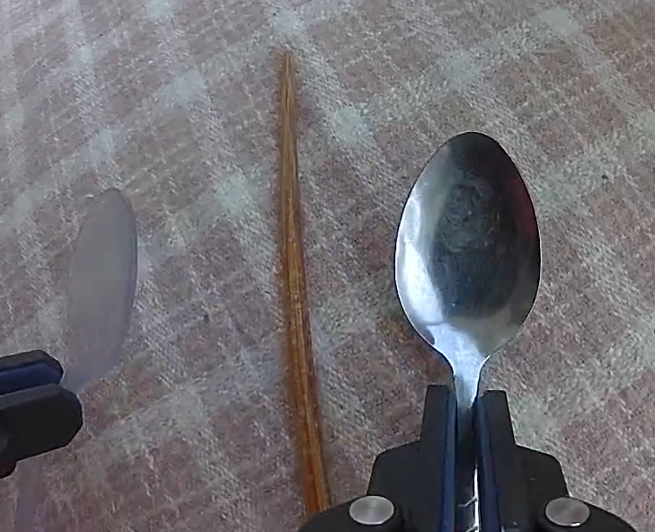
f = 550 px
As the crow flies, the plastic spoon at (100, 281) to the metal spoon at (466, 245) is 11.6 centimetres.
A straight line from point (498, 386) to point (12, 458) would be 12.5 centimetres long.
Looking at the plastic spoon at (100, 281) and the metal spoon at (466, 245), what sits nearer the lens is the metal spoon.
